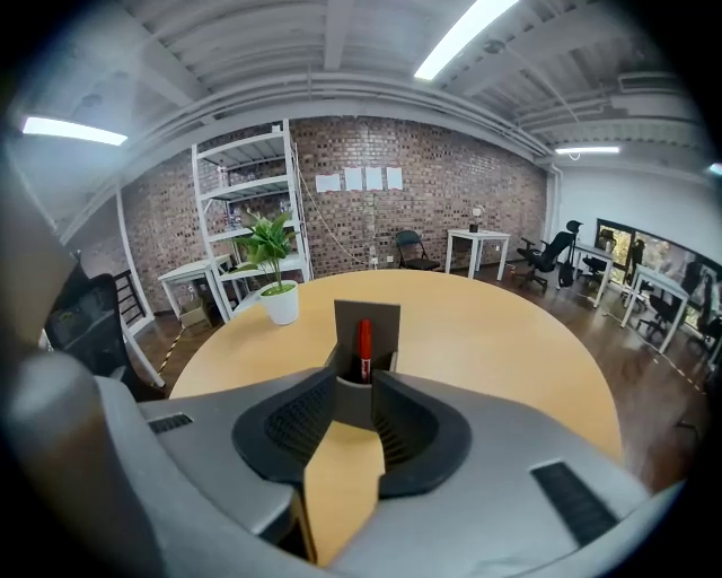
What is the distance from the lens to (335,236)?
2.08 meters

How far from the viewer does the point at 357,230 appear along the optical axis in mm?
2107

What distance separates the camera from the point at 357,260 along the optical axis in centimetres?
225.6

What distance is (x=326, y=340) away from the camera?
365mm

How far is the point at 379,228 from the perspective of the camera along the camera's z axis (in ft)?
7.03

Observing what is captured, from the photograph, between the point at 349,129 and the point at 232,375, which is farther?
the point at 349,129

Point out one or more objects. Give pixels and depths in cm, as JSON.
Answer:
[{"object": "plant", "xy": [276, 295], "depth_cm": 38.0}, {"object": "pen holder", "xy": [385, 325], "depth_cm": 18.5}]

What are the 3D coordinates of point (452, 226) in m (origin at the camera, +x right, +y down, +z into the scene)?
(1.457, -0.938, 2.330)

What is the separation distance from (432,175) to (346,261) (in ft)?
5.63

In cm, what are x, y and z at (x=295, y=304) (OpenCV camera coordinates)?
(-16.7, 4.5, 43.1)

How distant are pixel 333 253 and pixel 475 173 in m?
2.60

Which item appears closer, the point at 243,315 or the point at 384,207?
the point at 243,315

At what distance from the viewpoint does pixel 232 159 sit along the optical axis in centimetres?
133.0

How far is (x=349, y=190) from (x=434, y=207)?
1.24 metres

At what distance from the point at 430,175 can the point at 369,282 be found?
7.391ft

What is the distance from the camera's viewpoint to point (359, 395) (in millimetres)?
164

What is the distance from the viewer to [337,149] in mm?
1712

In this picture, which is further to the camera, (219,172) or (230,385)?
(219,172)
